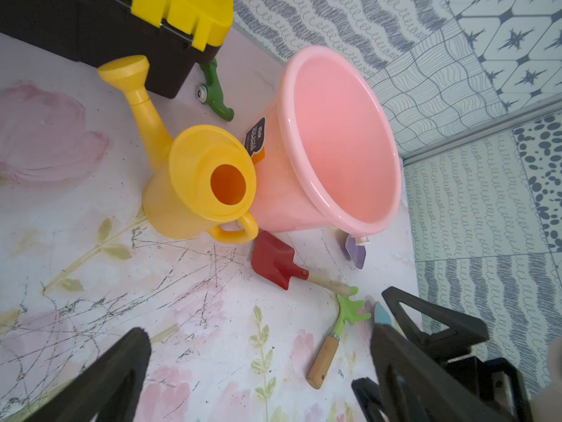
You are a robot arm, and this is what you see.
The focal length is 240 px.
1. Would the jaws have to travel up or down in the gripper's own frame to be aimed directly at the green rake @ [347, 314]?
Down.
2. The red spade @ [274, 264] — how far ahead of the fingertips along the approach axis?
Roughly 9.6 inches.
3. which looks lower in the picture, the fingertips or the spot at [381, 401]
The spot at [381, 401].
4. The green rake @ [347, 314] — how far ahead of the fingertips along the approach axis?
Roughly 10.4 inches.
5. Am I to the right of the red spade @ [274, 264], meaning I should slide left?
No.
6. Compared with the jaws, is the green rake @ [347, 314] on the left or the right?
Right.
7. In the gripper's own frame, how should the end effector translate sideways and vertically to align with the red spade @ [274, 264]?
Right 0.9 inches, down 6.6 inches.
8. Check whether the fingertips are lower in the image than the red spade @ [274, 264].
Yes.
